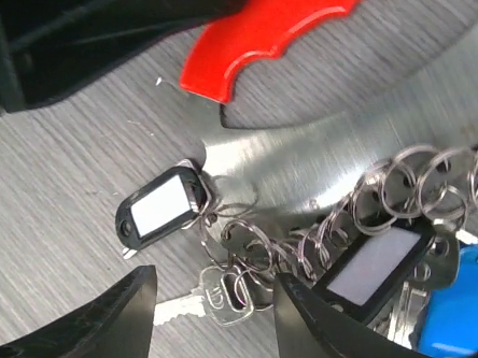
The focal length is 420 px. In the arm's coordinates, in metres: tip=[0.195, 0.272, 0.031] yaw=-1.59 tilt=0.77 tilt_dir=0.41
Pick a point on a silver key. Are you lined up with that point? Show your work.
Silver key: at (210, 300)
Going straight down, the gripper lands at: (228, 269)
Gap right in the picture ~ -0.008 m
Gap up in the picture ~ -0.014 m
Picture right, in the arm's axes = (cos(yaw), sin(yaw)) = (cos(-1.59), sin(-1.59)) = (-0.019, -1.000)
Picture up, in the arm's axes = (-sin(yaw), cos(yaw)) = (1.000, -0.019)
Move = gap right * picture right + gap up * picture up = -0.008 * (-0.019, -1.000) + (-0.014) * (1.000, -0.019) = (-0.014, 0.008) m
Target = tip + move = (0.195, 0.272) + (-0.014, 0.008) = (0.181, 0.280) m
Length of the move = sqrt((-0.014)**2 + 0.008**2) = 0.016 m
Lined up (within 0.02 m)? 0.016 < 0.02, so yes
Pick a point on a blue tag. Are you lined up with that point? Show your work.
Blue tag: at (468, 312)
Going straight down, the gripper lands at: (228, 269)
Gap right in the picture ~ 0.083 m
Gap up in the picture ~ -0.004 m
Picture right, in the arm's axes = (cos(yaw), sin(yaw)) = (cos(-1.59), sin(-1.59)) = (-0.019, -1.000)
Picture up, in the arm's axes = (-sin(yaw), cos(yaw)) = (1.000, -0.019)
Move = gap right * picture right + gap up * picture up = 0.083 * (-0.019, -1.000) + (-0.004) * (1.000, -0.019) = (-0.006, -0.083) m
Target = tip + move = (0.195, 0.272) + (-0.006, -0.083) = (0.189, 0.189) m
Length of the move = sqrt((-0.006)**2 + (-0.083)**2) = 0.083 m
Lined up (within 0.02 m)? 0.083 >= 0.02, so no
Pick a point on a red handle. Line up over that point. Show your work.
Red handle: at (289, 2)
Going straight down, the gripper lands at: (228, 269)
Gap right in the picture ~ 0.022 m
Gap up in the picture ~ 0.091 m
Picture right, in the arm's axes = (cos(yaw), sin(yaw)) = (cos(-1.59), sin(-1.59)) = (-0.019, -1.000)
Picture up, in the arm's axes = (-sin(yaw), cos(yaw)) = (1.000, -0.019)
Move = gap right * picture right + gap up * picture up = 0.022 * (-0.019, -1.000) + 0.091 * (1.000, -0.019) = (0.091, -0.024) m
Target = tip + move = (0.195, 0.272) + (0.091, -0.024) = (0.286, 0.248) m
Length of the move = sqrt(0.091**2 + (-0.024)**2) = 0.094 m
Lined up already (within 0.02 m)? 0.094 >= 0.02, so no
